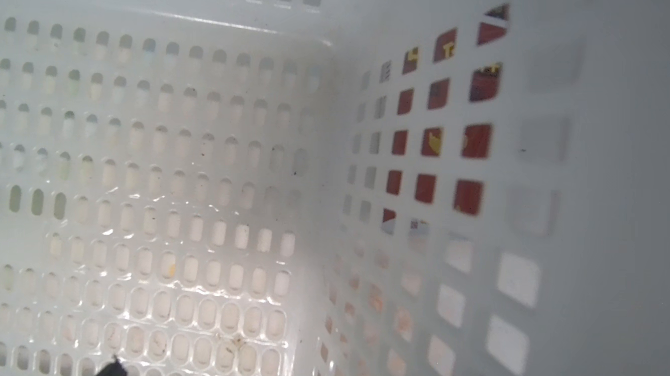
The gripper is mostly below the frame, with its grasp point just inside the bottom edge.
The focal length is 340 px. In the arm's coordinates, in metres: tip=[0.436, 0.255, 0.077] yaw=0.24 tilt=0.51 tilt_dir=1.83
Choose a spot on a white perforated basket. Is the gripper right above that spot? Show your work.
White perforated basket: at (316, 138)
Where the gripper would land: (289, 304)
Error right in the picture ≈ 0.013 m
Error up in the picture ≈ 0.070 m
Picture right, in the arm's axes = (cos(yaw), sin(yaw)) = (cos(0.24), sin(0.24)) = (0.971, 0.238)
Picture up, in the arm's axes = (-sin(yaw), cos(yaw)) = (-0.238, 0.971)
Move = error right × picture right + error up × picture up = 0.013 × (0.971, 0.238) + 0.070 × (-0.238, 0.971) = (-0.004, 0.071) m
Target = tip + move = (0.436, 0.255) + (-0.004, 0.071) = (0.432, 0.326) m
Distance to move = √((-0.004)² + 0.071²) = 0.071 m
Lined up (within 0.02 m)? 0.071 ≥ 0.02, so no
